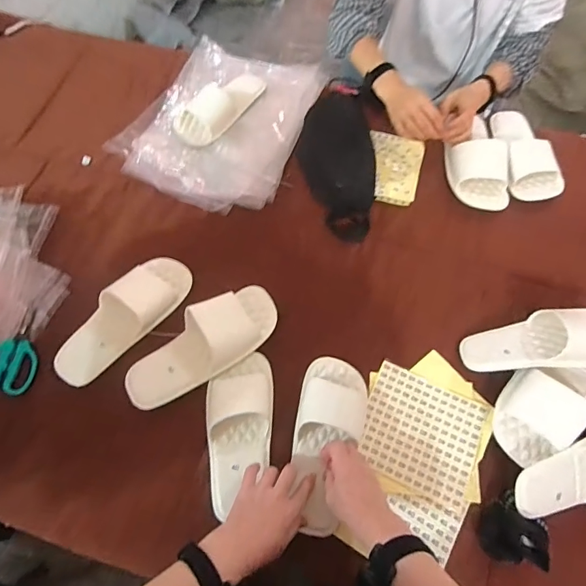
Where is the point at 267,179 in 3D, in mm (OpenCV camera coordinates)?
(-48, -212, 802)

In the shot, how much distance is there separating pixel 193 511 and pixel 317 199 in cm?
55.1

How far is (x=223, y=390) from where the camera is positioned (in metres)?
0.655

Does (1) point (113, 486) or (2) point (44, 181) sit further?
(2) point (44, 181)

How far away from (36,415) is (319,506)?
45.1cm

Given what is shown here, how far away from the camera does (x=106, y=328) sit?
696 millimetres

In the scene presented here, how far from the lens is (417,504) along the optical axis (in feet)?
1.962

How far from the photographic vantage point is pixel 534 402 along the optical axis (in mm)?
613

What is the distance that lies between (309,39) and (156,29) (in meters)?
0.789

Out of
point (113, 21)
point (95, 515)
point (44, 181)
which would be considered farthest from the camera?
point (113, 21)

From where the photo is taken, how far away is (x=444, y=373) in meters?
0.679

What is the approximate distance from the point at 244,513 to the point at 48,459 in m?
0.321

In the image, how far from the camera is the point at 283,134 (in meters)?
0.847

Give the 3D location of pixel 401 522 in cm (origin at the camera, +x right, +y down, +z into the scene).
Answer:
(12.5, 26.5, 49.5)

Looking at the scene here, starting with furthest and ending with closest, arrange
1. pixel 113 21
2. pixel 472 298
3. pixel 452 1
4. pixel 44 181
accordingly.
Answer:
pixel 113 21, pixel 452 1, pixel 44 181, pixel 472 298

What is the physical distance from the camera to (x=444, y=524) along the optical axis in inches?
23.13

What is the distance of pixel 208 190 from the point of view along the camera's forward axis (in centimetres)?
80.8

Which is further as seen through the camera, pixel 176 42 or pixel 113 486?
pixel 176 42

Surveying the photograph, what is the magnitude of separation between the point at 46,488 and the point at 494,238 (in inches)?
33.15

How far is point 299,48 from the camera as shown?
2.267m

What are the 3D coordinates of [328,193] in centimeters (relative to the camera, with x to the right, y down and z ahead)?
(6.7, -18.7, 80.7)

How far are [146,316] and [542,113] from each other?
1897 millimetres
